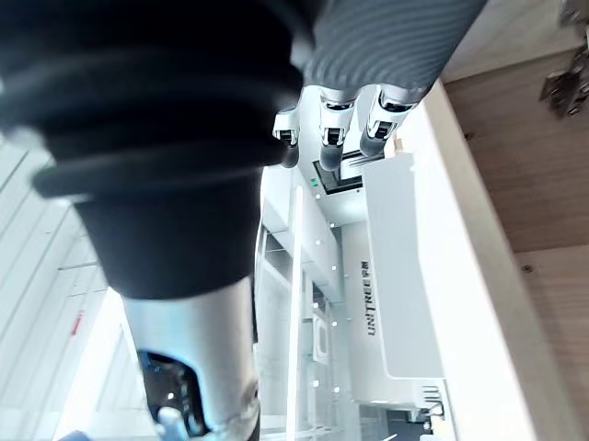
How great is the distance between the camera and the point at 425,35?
2.92 inches

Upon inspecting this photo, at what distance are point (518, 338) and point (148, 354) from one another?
0.187 metres

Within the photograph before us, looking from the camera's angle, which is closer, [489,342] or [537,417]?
[537,417]

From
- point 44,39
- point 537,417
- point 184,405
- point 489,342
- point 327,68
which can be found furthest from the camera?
point 489,342

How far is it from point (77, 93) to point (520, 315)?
0.215 m

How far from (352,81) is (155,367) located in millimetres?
98

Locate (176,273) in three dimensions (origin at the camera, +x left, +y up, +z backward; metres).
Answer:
(0.022, -0.009, -0.056)

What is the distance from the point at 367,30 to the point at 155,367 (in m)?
0.095

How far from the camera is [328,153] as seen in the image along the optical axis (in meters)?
0.183

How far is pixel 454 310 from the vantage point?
24.7cm

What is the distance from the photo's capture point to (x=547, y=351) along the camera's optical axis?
14.8 cm

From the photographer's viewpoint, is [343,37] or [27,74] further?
[343,37]

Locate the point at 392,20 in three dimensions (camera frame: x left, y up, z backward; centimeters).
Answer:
(-2.6, 5.2, -6.7)

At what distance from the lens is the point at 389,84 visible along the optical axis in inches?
3.87

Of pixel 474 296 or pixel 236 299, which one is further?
pixel 474 296

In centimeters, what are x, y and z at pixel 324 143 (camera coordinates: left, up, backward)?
(-2.4, 5.6, -17.6)

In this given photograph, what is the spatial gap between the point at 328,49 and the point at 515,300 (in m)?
0.177

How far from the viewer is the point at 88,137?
1.80 inches

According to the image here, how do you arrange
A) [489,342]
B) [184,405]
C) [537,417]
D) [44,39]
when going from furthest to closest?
[489,342] → [537,417] → [184,405] → [44,39]

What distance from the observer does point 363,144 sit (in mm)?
175

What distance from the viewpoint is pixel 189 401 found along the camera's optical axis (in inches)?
2.40

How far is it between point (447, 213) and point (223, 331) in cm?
22.6

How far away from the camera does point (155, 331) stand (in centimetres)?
5.9
